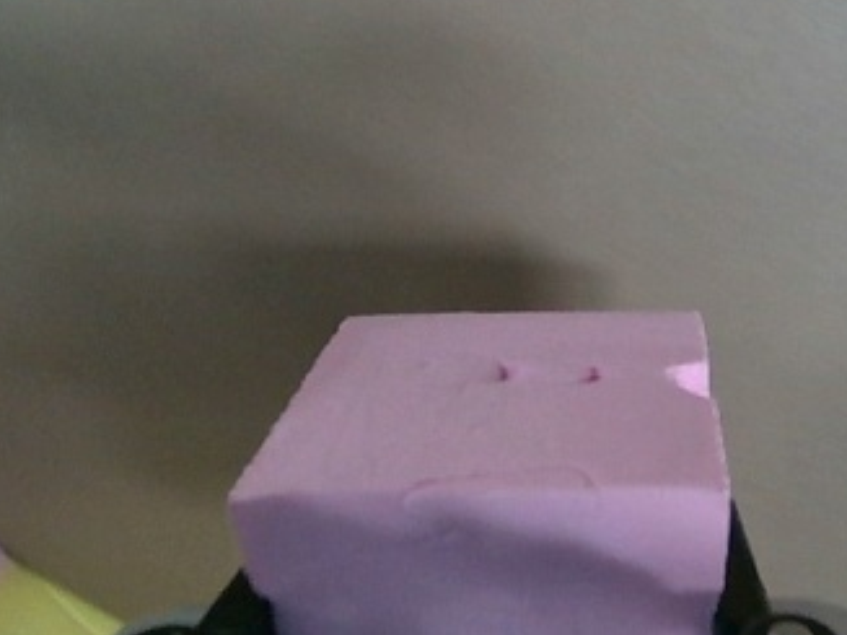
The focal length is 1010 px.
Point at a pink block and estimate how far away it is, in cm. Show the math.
Location: (480, 511)
Endpoints: (244, 552), (723, 552)
Span in the image = 723 − 244 = 479 px
Real span ≈ 5.8 cm
Depth = focal length × real span ÷ span in the image = 1010 × 5.8 ÷ 479 = 12.2 cm
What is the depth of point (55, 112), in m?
0.225
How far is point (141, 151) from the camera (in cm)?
22.5
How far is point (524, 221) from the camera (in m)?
0.224
